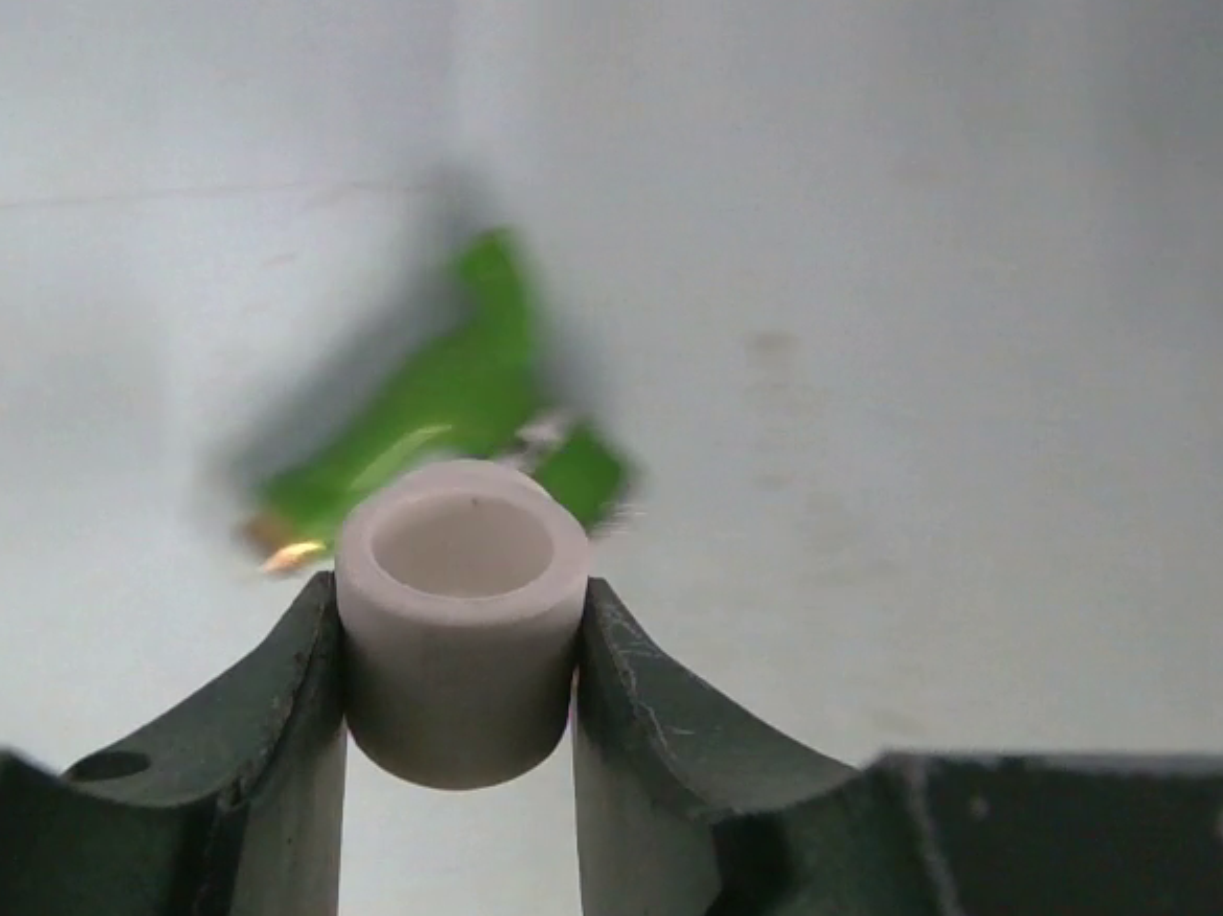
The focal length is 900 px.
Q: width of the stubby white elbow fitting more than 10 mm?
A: Yes
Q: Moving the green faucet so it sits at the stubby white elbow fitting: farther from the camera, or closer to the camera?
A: Closer
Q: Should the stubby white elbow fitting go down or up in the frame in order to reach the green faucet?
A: Up
